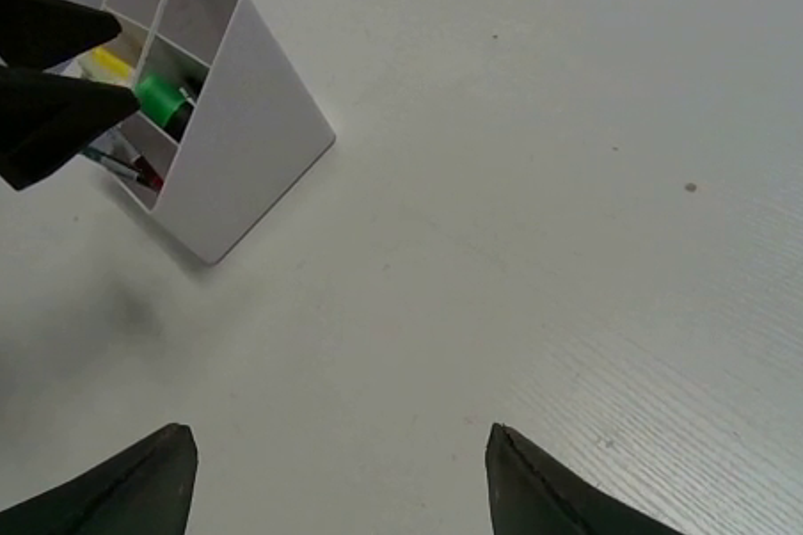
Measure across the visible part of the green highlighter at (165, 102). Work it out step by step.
Actual size ≈ 3.3 cm
Endpoints: (151, 120), (179, 85)
Size in the image = sqrt((179 - 151)^2 + (120 - 85)^2) = 45 px
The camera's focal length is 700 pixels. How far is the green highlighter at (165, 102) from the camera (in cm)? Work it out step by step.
Distance = focal length * actual size / size in the image = 700 * 3.3 / 45 = 51.3 cm
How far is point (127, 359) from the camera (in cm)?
53.5
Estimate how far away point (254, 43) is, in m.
0.452
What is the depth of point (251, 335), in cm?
48.9
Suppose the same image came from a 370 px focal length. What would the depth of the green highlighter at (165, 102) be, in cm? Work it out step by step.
Distance = focal length * actual size / size in the image = 370 * 3.3 / 45 = 27.1 cm
